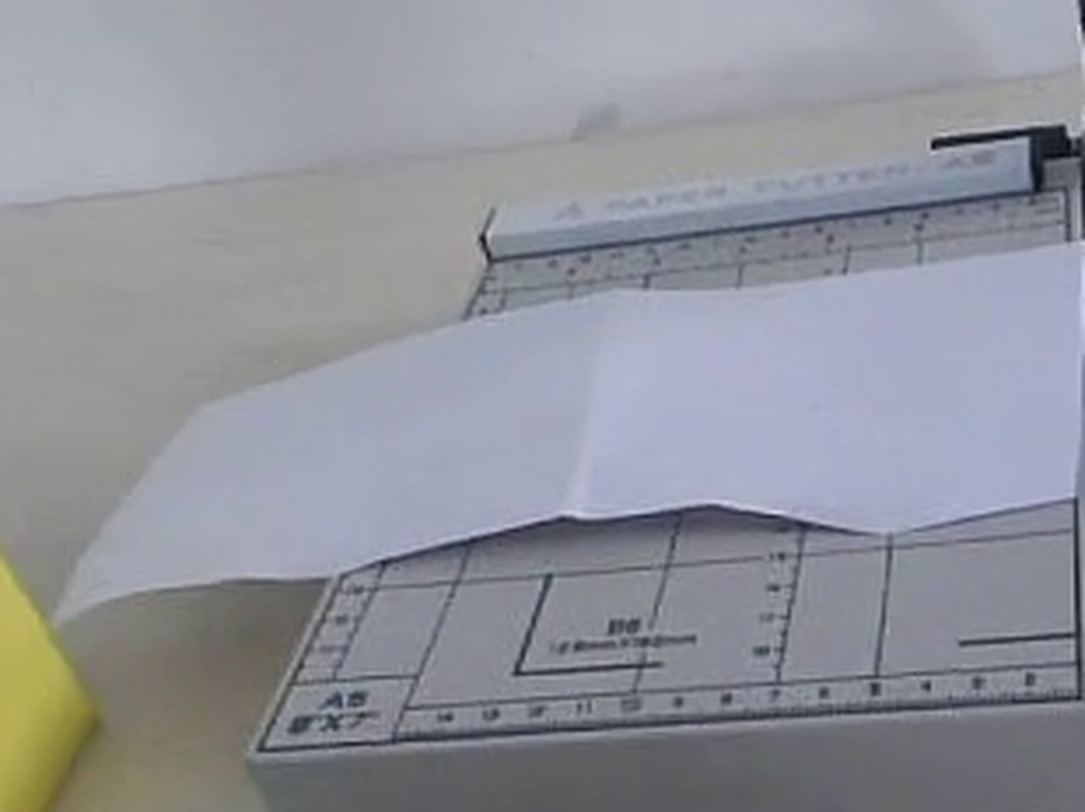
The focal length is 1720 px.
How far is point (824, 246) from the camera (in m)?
0.475
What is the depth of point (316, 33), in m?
0.652
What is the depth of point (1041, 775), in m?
0.331
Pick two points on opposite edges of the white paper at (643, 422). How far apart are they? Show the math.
Actual span ~ 25.3 cm
Endpoints: (145, 475), (1084, 376)
Span in the image = sqrt((1084 - 145)**2 + (475 - 376)**2) = 944 px
